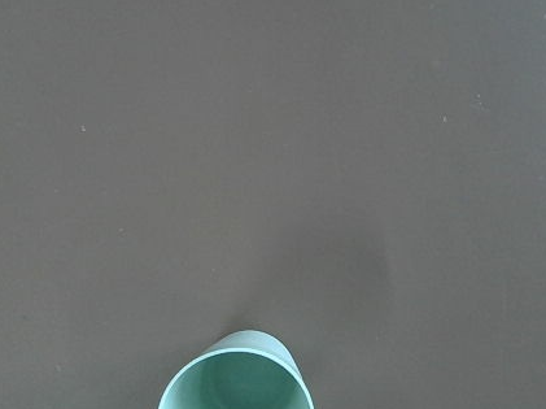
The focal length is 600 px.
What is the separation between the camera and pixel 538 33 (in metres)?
0.363

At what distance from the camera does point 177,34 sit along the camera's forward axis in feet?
1.216

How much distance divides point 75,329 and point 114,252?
0.174 ft

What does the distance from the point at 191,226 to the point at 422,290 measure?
146 millimetres

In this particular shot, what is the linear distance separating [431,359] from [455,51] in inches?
7.40

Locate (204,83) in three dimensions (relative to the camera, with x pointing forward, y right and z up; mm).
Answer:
(370, -42, 74)

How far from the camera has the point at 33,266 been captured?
375mm

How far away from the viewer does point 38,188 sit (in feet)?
1.228

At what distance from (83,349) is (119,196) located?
97 mm

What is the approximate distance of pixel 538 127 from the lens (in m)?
0.363

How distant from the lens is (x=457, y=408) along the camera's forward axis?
0.367 m

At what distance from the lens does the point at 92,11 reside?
0.372m

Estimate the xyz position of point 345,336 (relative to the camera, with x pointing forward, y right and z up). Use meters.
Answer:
(0.369, 0.044, -0.081)

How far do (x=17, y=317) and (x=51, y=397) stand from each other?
5.4 centimetres

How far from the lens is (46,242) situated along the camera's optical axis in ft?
1.228

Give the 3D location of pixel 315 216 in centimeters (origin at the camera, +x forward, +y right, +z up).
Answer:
(36.9, 2.6, -0.7)

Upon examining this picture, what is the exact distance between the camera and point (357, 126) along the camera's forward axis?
0.367m

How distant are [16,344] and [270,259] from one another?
16.6 centimetres
